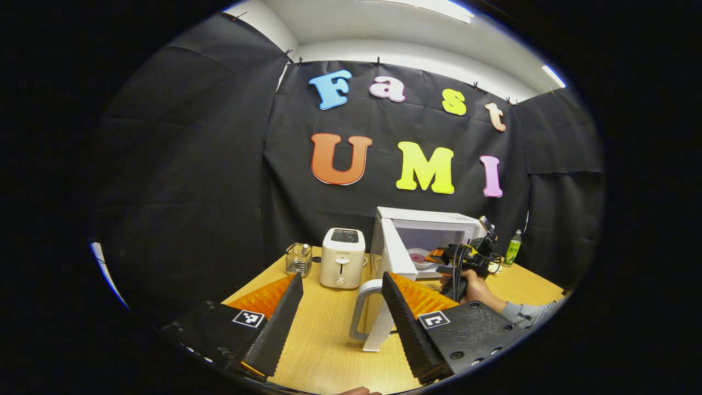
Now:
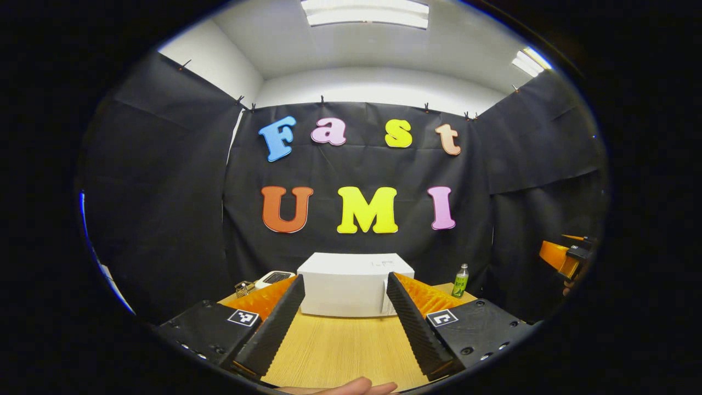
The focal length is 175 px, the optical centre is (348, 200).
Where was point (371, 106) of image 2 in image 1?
[427, 74]
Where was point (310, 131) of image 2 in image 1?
[368, 86]
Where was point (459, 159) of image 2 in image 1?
[504, 136]
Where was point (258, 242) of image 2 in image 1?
[302, 195]
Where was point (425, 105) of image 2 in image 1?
[474, 83]
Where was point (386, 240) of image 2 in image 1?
[442, 201]
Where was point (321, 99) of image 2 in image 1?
[377, 59]
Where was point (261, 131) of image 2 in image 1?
[311, 81]
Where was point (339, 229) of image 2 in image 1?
[398, 184]
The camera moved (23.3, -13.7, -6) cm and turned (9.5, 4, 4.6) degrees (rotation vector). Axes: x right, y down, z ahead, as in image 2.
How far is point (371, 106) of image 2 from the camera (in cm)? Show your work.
Same point in image 1: (427, 74)
Lens distortion: too large to triangulate
Depth ≈ 101.5 cm
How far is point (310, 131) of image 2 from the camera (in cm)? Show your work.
Same point in image 1: (368, 86)
Lens distortion: too large to triangulate
Depth ≈ 98.9 cm
